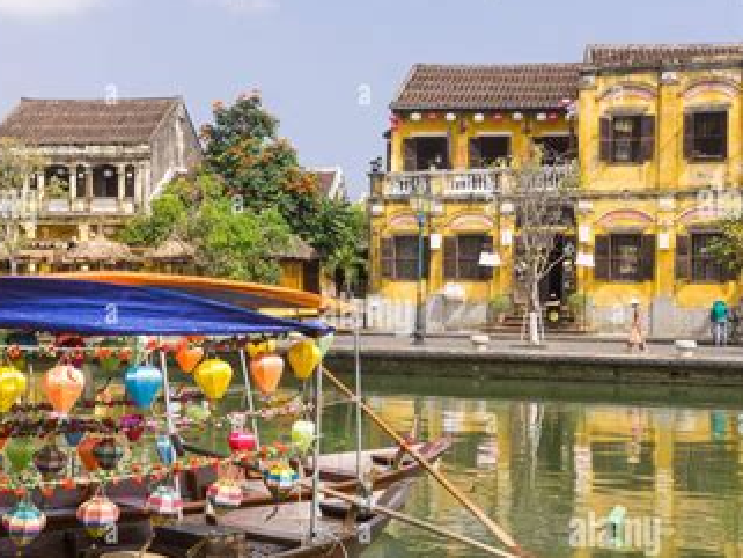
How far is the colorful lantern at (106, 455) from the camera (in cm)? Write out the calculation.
Endpoints: (108, 436), (108, 470)
True span ≈ 24.6 cm
Span in pixels = 470 − 436 = 34 px
Focal length ≈ 1350 px
Depth = focal length × true span / span in pixels = 1350 × 24.6 / 34 = 976.8 cm
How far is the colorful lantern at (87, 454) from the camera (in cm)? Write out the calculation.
Endpoints: (88, 434), (87, 471)
True span ≈ 27.5 cm
Span in pixels = √((88 − 87)² + (471 − 434)²) = 37 px
Depth = focal length × true span / span in pixels = 1350 × 27.5 / 37 = 1003.4 cm
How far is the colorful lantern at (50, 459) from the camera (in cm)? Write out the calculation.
Endpoints: (50, 442), (50, 479)
True span ≈ 27.1 cm
Span in pixels = 479 − 442 = 37 px
Depth = focal length × true span / span in pixels = 1350 × 27.1 / 37 = 988.8 cm
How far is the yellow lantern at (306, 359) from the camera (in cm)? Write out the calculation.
Endpoints: (304, 338), (304, 380)
True span ≈ 31.8 cm
Span in pixels = 380 − 338 = 42 px
Depth = focal length × true span / span in pixels = 1350 × 31.8 / 42 = 1022.1 cm
